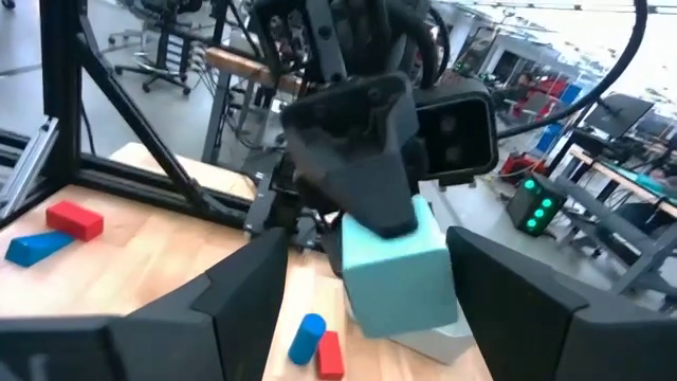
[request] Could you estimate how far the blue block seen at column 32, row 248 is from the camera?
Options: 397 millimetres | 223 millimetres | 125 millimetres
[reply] 397 millimetres
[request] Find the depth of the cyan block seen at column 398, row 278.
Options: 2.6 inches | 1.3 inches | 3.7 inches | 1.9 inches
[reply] 3.7 inches
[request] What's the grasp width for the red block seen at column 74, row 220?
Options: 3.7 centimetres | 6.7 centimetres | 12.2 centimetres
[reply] 3.7 centimetres
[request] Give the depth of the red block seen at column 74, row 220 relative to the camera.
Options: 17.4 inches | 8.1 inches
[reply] 17.4 inches
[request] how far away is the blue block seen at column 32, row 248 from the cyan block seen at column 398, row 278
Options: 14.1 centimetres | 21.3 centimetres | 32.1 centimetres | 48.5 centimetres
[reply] 48.5 centimetres
